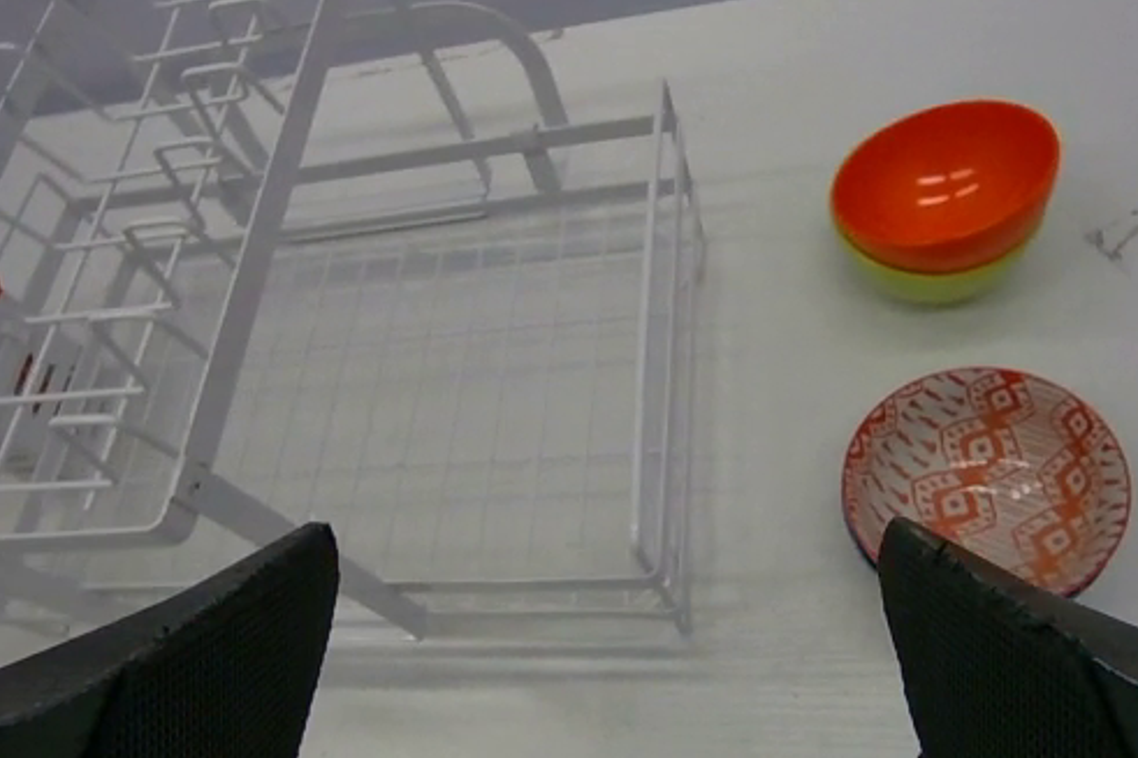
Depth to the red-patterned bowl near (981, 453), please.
~17 in.
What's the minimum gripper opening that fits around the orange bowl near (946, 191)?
~4 in.
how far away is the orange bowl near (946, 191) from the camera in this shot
~20 in.
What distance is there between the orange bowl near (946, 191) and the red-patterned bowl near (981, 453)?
~6 in.
